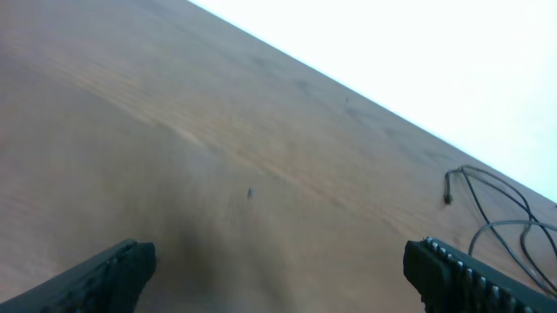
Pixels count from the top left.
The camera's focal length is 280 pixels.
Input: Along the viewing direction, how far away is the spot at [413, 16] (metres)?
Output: 0.516 metres
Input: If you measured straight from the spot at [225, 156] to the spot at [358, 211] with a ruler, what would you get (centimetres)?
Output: 18.0 centimetres
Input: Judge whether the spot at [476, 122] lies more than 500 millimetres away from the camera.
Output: yep
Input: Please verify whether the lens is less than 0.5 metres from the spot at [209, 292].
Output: yep
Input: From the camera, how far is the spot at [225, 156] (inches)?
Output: 12.6 inches
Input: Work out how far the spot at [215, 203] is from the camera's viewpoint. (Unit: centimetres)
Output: 27.3 centimetres
